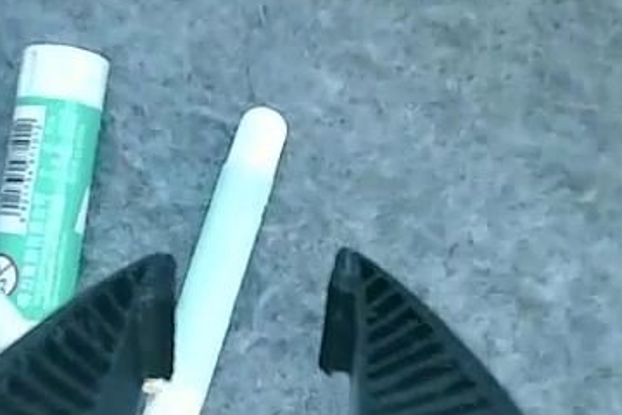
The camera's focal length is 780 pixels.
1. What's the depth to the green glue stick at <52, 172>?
About 168 mm
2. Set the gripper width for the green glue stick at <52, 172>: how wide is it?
About 19 mm
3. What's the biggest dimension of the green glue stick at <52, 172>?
About 58 mm
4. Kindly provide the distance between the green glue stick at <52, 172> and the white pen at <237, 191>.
About 40 mm
